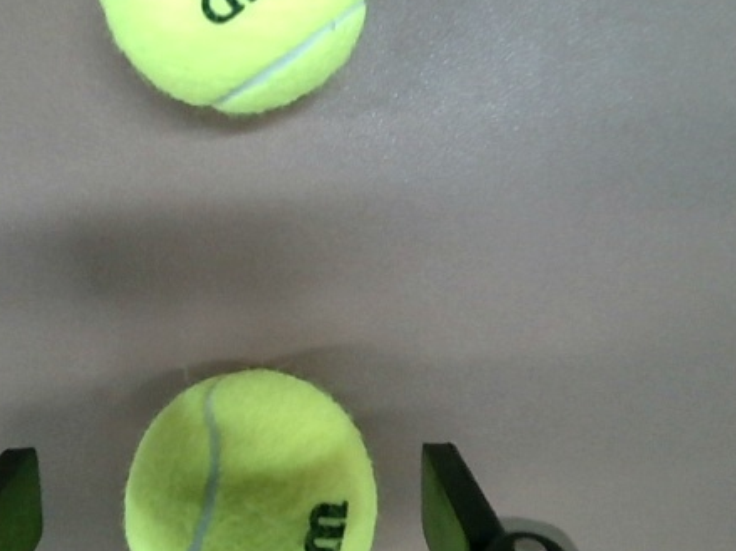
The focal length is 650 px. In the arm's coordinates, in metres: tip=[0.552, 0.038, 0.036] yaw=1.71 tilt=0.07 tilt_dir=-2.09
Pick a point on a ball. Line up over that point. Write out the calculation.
Ball: at (250, 496)
Where the gripper would land: (231, 457)
Gap right in the image ≈ 0.007 m
Gap up in the image ≈ -0.001 m
Image right, in the arm's axes = (cos(yaw), sin(yaw)) = (cos(1.71), sin(1.71)) = (-0.139, 0.990)
Image up, in the arm's axes = (-sin(yaw), cos(yaw)) = (-0.990, -0.139)
Move = gap right × image right + gap up × image up = 0.007 × (-0.139, 0.990) + (-0.001) × (-0.990, -0.139) = (0.000, 0.007) m
Goal = tip + move = (0.552, 0.038) + (0.000, 0.007) = (0.552, 0.045) m
Distance to move = √(0.000² + 0.007²) = 0.007 m
Already lined up (within 0.02 m)? 0.007 < 0.02, so yes
